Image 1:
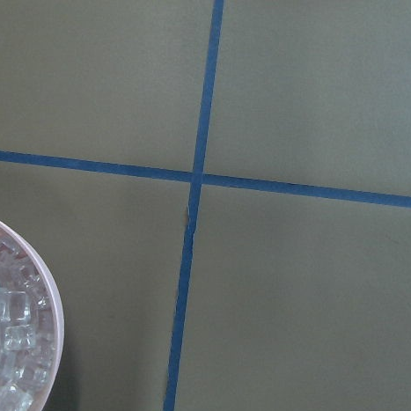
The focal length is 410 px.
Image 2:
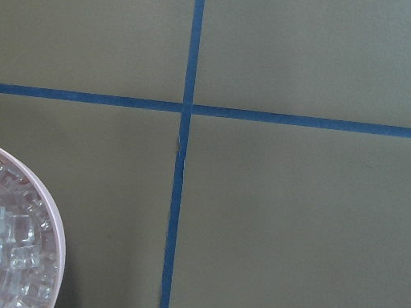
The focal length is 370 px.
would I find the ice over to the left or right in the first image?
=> Left.
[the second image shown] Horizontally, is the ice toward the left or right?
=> Left.
